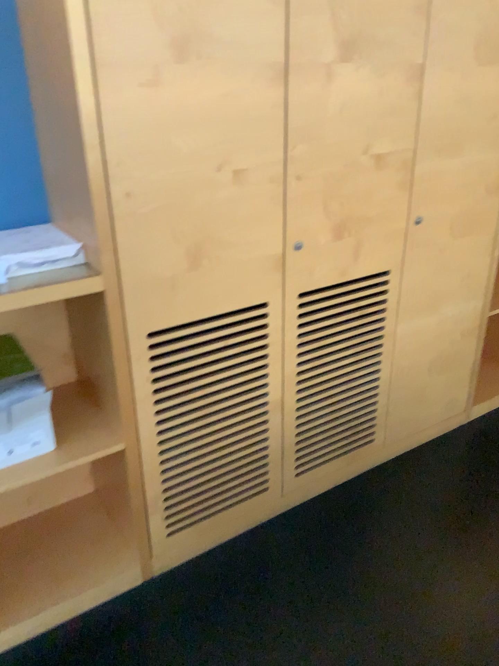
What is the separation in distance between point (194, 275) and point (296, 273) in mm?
366

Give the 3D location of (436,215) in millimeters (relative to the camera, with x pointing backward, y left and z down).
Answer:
(-2035, -690, -402)

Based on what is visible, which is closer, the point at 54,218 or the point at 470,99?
the point at 54,218

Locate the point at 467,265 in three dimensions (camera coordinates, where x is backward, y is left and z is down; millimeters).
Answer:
(-2236, -883, -243)

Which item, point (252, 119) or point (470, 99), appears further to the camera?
point (470, 99)

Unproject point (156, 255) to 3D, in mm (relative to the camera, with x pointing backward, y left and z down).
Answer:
(-1482, 247, -189)

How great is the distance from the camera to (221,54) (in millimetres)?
1382

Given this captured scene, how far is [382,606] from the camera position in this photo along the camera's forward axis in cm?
174

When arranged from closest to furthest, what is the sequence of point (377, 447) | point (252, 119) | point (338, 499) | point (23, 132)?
point (252, 119), point (23, 132), point (338, 499), point (377, 447)

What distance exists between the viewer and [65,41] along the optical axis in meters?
1.30

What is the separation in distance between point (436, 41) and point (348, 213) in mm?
593

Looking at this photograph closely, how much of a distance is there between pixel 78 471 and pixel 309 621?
1007mm

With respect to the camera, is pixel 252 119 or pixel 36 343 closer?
pixel 252 119

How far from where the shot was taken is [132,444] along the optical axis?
1.68 metres

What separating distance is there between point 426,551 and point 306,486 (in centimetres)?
49

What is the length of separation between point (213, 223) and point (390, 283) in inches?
31.3

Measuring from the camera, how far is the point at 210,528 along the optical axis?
6.42 feet

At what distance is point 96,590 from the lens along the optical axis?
1.75 meters

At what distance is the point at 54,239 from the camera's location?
1.58 m

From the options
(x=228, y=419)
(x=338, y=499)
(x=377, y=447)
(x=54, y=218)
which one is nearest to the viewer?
(x=54, y=218)

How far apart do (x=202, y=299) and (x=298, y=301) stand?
0.37m

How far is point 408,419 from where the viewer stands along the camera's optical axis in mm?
2398

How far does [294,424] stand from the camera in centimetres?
202
